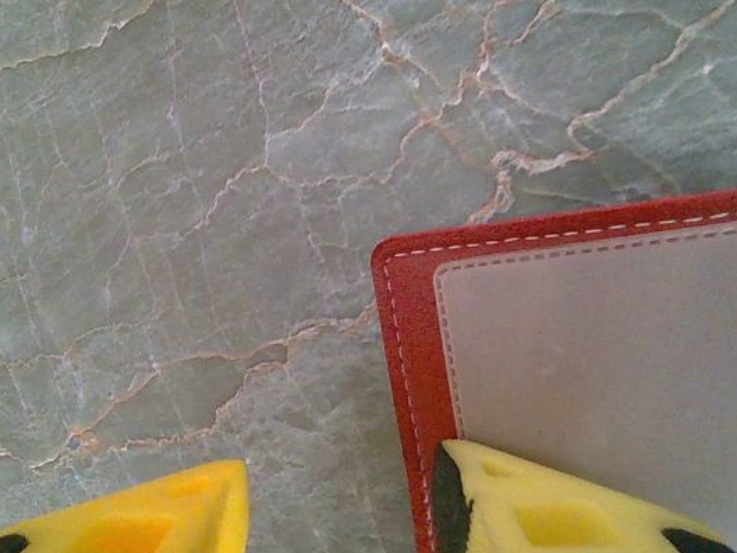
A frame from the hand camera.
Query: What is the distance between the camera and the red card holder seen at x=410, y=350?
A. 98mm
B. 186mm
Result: A.
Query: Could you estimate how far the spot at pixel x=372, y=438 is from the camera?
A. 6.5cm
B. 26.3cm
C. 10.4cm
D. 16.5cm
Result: C.
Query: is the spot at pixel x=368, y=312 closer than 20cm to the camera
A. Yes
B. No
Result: A.
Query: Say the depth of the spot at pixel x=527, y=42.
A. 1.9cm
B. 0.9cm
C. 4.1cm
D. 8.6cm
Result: D.
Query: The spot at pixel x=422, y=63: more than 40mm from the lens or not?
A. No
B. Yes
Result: B.
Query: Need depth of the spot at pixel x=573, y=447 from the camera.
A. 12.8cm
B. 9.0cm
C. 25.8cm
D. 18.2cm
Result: B.
